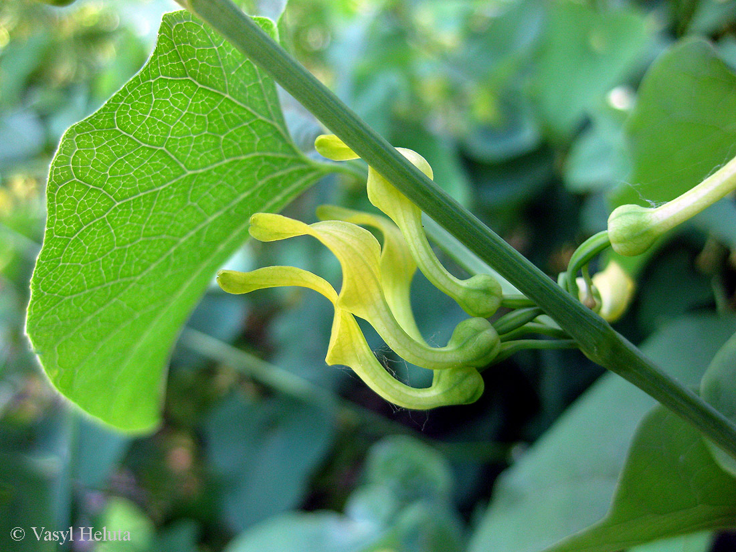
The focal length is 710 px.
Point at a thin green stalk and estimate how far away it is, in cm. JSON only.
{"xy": [532, 344], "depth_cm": 6.9}
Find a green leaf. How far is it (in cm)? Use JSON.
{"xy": [154, 215], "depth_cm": 8.9}
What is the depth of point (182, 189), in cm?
8.9
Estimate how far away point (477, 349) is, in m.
0.068
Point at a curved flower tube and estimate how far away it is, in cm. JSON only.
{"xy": [358, 346], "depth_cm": 7.2}
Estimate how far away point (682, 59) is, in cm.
9.3
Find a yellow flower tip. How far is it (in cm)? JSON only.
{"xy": [275, 227], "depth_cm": 7.3}
